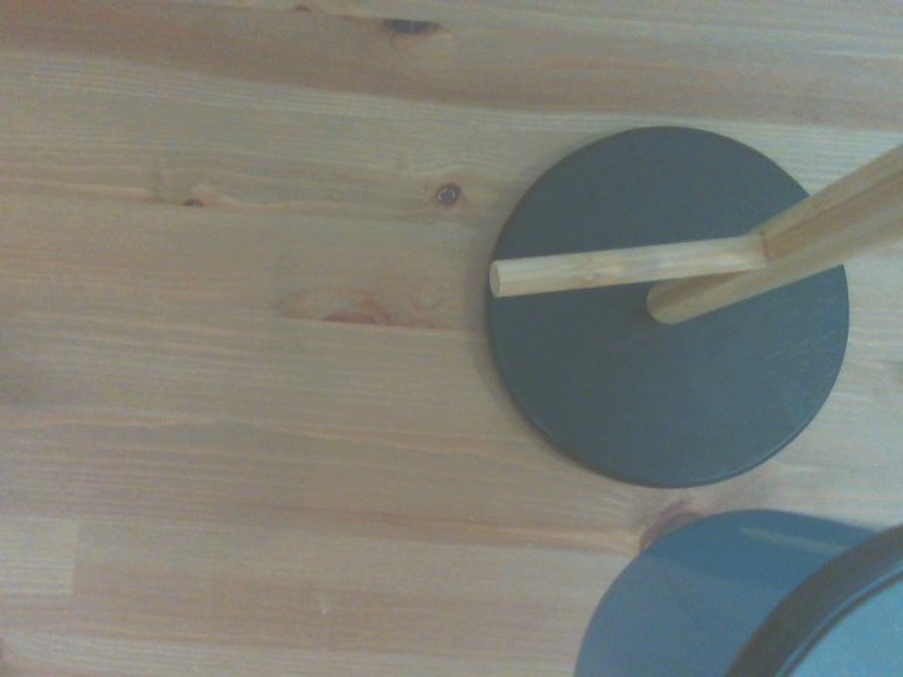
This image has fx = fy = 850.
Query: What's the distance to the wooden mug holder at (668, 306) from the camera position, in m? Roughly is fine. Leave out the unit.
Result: 0.34
